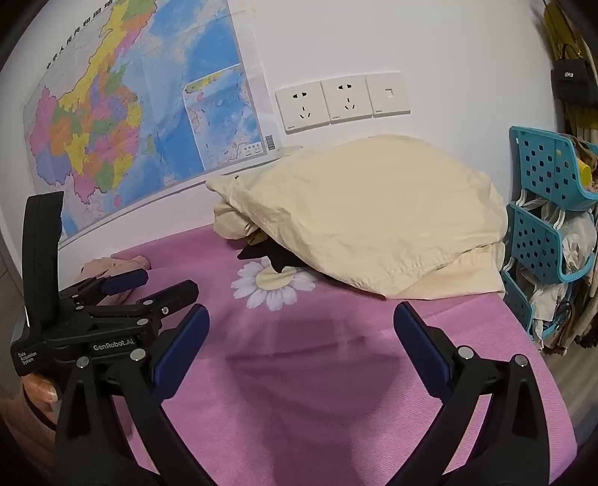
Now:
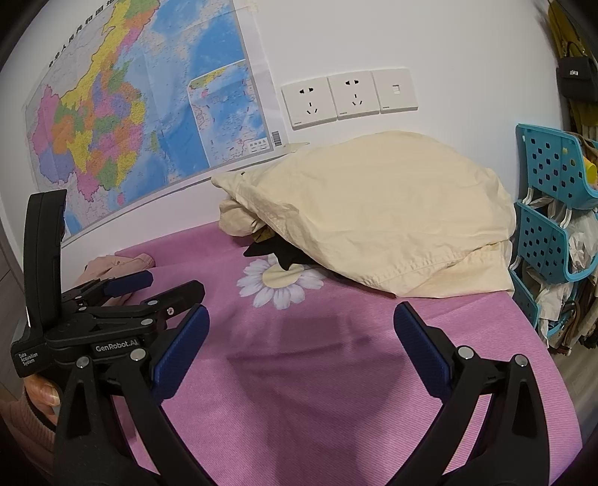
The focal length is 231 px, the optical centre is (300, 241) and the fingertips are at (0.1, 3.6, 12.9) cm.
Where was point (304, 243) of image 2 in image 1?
[296, 246]
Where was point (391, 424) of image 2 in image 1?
[381, 422]
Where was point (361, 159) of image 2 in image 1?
[352, 163]
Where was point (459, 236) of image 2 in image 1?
[449, 239]
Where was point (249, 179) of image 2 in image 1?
[243, 183]
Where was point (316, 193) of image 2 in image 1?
[308, 196]
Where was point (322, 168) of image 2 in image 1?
[314, 173]
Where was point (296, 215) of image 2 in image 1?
[288, 219]
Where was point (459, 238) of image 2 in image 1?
[449, 241]
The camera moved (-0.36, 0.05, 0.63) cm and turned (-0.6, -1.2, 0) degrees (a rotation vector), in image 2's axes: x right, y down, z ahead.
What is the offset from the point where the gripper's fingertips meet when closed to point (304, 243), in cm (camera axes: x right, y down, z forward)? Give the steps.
In image 1: (296, 246)
Lens distortion: small
Without the rotation = (296, 246) rotated by (0.6, 1.2, 0) degrees = (301, 244)
Shift in x = 301 - 304 = -3 px, too small to triangulate
Estimated depth ≈ 27.4 cm
Right of the camera = (x - centre x) × depth / focal length = (304 - 300) × 27.4 / 231 = 0.5 cm
Down from the camera = (y - centre y) × depth / focal length = (243 - 241) × 27.4 / 231 = 0.2 cm
From the fingertips = (right, down, depth) - fingertips = (0.5, 0.2, 27.4) - (0.1, 3.6, 12.9) = (0.4, -3.4, 14.5) cm
Between the fingers? no
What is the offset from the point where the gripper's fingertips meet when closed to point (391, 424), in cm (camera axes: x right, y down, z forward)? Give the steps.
In image 1: (381, 422)
Lens distortion: too large to triangulate
Estimated depth ≈ 12.7 cm
Right of the camera ≈ 7.1 cm
Down from the camera ≈ 14.3 cm
From the fingertips = (right, down, depth) - fingertips = (7.1, 14.3, 12.7) - (0.1, 3.6, 12.9) = (7.0, 10.7, -0.2) cm
Between the fingers? no
